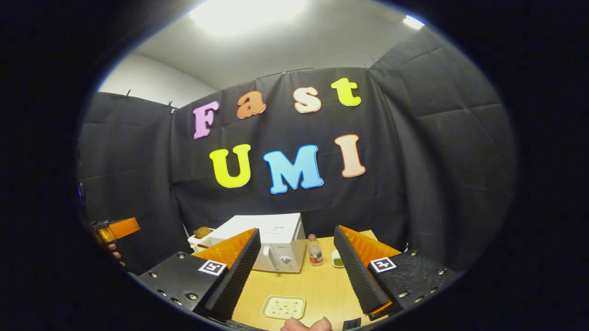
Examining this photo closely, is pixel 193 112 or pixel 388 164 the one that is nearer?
pixel 388 164

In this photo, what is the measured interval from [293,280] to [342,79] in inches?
56.05

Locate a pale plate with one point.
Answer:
[284, 306]

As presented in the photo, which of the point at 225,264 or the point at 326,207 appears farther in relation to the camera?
the point at 326,207

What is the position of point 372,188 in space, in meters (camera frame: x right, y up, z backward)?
(0.504, -0.144, -0.853)

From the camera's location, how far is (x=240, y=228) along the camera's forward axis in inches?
23.83

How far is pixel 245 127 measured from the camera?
0.95 meters

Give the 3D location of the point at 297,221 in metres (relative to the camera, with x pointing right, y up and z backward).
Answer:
(0.010, -0.268, -0.621)

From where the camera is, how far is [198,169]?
969mm

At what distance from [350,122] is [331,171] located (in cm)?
39.3

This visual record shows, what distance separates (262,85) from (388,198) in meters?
1.30

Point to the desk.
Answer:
(317, 285)

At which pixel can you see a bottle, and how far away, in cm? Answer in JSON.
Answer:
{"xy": [314, 251], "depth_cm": 51.9}

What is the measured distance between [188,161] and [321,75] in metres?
1.31

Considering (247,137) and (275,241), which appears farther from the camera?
(247,137)

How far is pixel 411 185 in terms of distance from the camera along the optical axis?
0.61 metres

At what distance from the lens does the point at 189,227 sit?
0.88 metres

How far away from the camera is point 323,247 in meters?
0.69

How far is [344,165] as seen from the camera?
88.7cm

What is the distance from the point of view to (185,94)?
1.62m
